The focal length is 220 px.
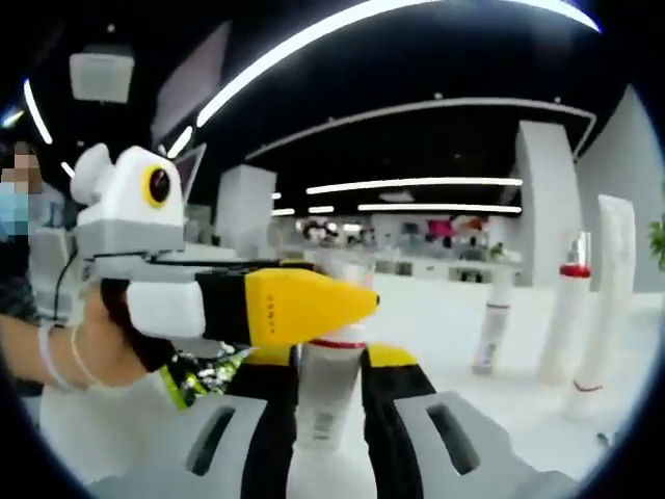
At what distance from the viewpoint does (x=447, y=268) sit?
2.030m

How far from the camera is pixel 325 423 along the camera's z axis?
91 mm

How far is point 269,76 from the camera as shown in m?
2.080

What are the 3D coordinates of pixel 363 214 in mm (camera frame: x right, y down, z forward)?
(804, -836, 5399)

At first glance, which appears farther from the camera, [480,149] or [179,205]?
[480,149]

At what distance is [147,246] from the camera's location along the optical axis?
98 millimetres

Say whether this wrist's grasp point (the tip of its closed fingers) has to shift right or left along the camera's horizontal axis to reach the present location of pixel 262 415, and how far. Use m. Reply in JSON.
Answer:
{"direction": "left", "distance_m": 0.032}

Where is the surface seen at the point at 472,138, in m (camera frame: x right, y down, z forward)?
(2.152, -1.667, 2.550)

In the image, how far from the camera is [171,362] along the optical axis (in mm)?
168

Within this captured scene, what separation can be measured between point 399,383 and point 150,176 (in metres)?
0.167

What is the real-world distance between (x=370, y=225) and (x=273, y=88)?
3815mm

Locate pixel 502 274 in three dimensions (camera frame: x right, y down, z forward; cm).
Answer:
(18.5, 2.9, 18.5)

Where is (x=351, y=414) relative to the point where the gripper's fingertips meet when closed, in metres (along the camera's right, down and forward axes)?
(0.006, 0.083, 0.018)

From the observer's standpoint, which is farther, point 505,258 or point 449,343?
point 505,258

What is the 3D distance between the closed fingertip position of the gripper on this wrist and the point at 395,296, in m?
0.514

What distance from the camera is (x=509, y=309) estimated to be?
6.95 inches

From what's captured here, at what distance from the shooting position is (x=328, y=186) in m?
5.216

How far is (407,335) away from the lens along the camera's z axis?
0.322 metres

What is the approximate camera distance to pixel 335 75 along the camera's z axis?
6.653 ft

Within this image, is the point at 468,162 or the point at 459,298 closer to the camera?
the point at 459,298

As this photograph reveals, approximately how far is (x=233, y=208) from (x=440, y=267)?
4067mm

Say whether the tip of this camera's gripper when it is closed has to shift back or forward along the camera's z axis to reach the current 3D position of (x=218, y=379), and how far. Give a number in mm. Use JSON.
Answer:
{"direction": "forward", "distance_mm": 37}

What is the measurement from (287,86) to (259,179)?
2669 mm

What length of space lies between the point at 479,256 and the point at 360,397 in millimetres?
4223

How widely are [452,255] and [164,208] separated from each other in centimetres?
438.4

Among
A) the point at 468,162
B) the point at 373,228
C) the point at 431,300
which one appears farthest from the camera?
the point at 373,228

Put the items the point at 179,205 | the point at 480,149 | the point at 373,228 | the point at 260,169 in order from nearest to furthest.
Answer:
the point at 179,205, the point at 480,149, the point at 260,169, the point at 373,228
